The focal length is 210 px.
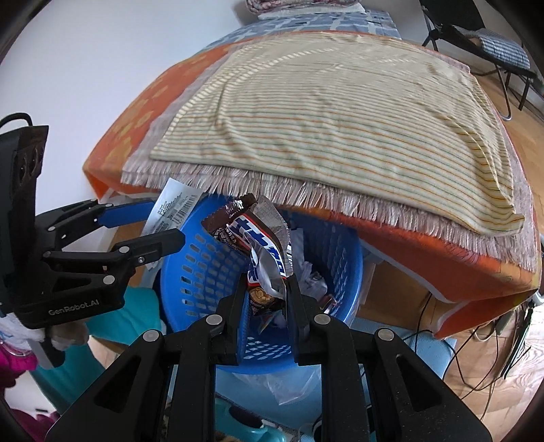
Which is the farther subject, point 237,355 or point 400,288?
point 400,288

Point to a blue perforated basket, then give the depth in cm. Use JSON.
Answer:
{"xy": [203, 268], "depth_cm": 33.7}

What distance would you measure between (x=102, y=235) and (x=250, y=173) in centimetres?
87.9

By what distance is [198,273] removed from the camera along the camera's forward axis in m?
0.321

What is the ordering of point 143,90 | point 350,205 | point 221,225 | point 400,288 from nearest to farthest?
1. point 221,225
2. point 350,205
3. point 400,288
4. point 143,90

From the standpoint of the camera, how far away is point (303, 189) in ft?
0.620

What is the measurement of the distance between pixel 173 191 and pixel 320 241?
0.251 meters

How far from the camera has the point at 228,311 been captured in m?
0.087

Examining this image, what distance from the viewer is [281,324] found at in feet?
1.263

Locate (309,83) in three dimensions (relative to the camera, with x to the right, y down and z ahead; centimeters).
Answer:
(6.1, -20.9, 25.2)

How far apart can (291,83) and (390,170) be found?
0.209 meters

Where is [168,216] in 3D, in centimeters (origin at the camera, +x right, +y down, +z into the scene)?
(-8.7, -0.9, 17.0)

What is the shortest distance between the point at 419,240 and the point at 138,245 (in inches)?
8.30

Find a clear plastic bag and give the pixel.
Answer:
(288, 377)

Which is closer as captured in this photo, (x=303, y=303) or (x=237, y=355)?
(x=237, y=355)

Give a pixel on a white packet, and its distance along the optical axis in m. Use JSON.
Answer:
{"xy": [173, 200], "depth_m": 0.176}

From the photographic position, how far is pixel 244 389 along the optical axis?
1.181 ft

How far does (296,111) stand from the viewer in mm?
229

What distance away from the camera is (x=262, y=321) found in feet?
1.330

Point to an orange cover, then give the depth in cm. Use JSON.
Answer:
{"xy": [425, 252], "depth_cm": 14.4}

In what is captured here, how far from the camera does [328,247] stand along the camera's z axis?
1.048 feet
